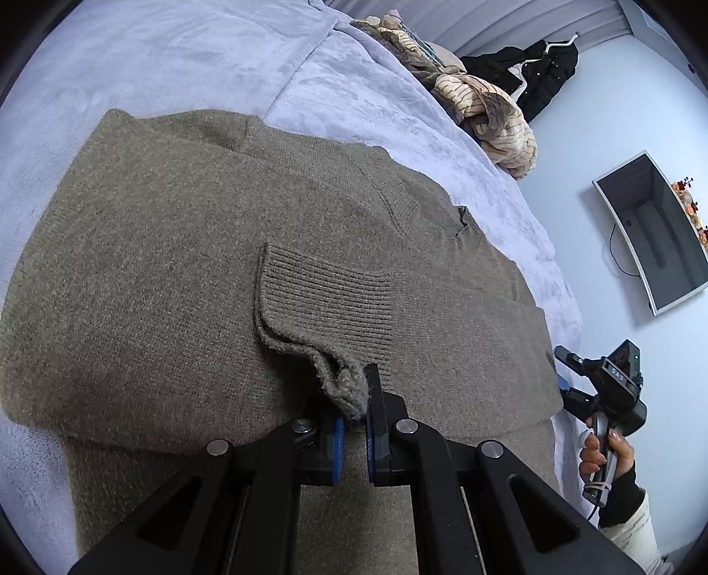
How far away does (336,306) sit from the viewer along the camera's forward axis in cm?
12.4

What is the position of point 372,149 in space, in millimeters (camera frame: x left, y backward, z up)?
(-13, -197, 123)

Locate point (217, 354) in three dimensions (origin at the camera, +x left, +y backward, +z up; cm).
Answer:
(4.7, -8.2, -1.8)

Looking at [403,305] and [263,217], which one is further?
[403,305]

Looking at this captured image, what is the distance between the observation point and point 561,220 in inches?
43.67

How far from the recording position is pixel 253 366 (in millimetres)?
90

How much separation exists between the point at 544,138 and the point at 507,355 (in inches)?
69.82

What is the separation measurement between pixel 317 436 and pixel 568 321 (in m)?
0.504

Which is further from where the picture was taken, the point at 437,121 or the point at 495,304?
the point at 437,121

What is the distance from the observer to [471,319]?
196mm

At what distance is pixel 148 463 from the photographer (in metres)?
0.057

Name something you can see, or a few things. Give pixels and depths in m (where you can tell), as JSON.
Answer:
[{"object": "olive-brown knit sweater", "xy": [177, 274], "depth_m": 0.079}, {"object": "ribbed cuff", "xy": [328, 305], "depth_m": 0.121}, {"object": "wall TV", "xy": [655, 239]}, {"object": "black jacket", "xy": [540, 67]}]

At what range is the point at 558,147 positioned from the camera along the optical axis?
109.6cm

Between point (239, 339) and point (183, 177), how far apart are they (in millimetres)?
75

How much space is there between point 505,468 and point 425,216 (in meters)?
0.194

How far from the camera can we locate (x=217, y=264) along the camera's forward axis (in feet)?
0.300

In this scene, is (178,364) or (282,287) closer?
(178,364)

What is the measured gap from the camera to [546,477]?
19.8cm
